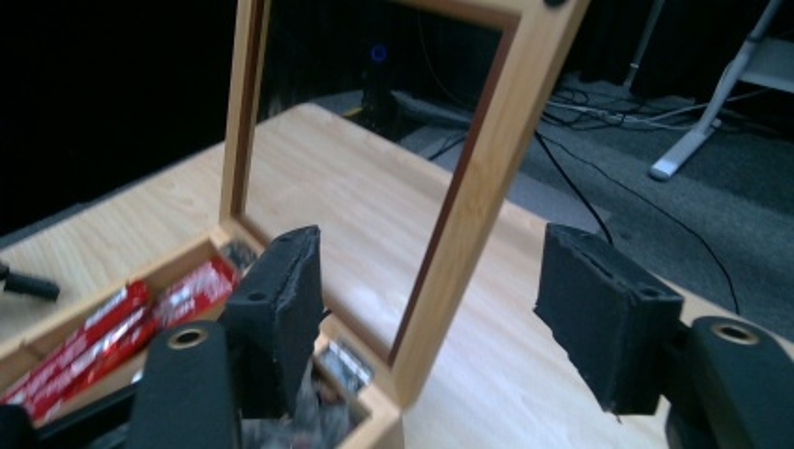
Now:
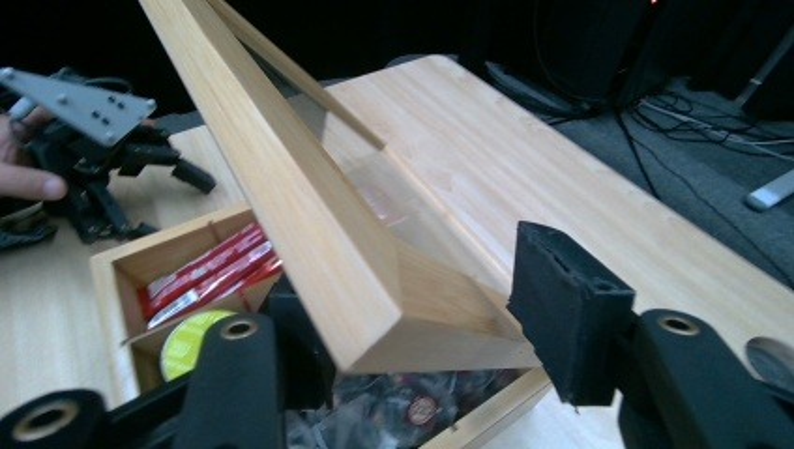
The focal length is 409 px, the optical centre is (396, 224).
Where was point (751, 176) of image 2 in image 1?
[650, 150]
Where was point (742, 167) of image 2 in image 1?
[641, 143]
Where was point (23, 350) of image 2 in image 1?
out of view
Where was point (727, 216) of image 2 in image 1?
[637, 191]
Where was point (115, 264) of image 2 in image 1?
out of view
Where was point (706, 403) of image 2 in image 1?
on the gripper
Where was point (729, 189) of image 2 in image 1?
[634, 166]
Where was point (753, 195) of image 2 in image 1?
[655, 167]
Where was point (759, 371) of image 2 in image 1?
hidden
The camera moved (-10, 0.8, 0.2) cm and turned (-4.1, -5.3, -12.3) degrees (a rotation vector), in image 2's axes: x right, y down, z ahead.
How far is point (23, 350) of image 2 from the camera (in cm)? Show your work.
Same point in image 1: out of view, so can't triangulate
Depth ≈ 30.8 cm
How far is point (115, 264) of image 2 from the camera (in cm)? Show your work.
Same point in image 1: out of view, so can't triangulate
Depth ≈ 27.8 cm
